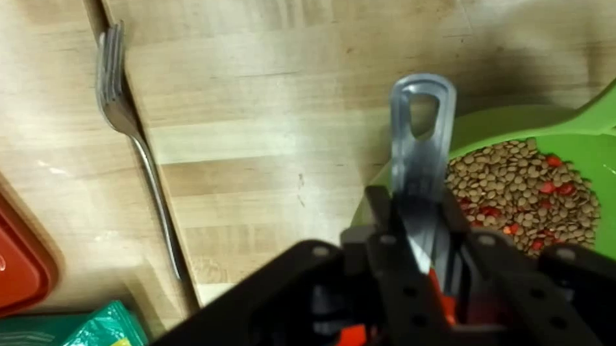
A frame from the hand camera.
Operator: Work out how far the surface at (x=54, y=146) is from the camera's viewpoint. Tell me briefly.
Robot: Somewhere near 322 mm.
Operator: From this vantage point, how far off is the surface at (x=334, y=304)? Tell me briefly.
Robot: Somewhere near 119 mm.
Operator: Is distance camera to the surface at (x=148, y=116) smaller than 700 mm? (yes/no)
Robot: yes
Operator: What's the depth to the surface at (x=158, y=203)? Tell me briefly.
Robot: Close to 337 mm.
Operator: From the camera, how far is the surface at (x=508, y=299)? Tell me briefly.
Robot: Its depth is about 95 mm.
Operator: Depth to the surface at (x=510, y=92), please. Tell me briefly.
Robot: Roughly 277 mm from the viewpoint.
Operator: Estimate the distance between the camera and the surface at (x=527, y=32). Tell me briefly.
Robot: That's 260 mm.
